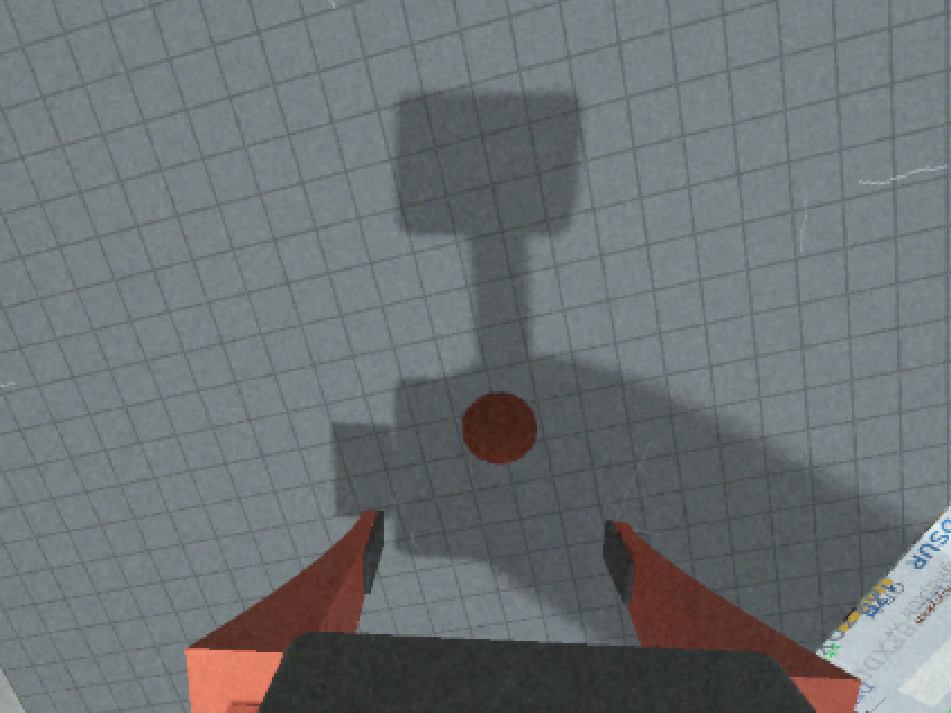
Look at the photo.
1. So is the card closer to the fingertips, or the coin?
the coin
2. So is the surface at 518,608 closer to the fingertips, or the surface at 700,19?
the surface at 518,608
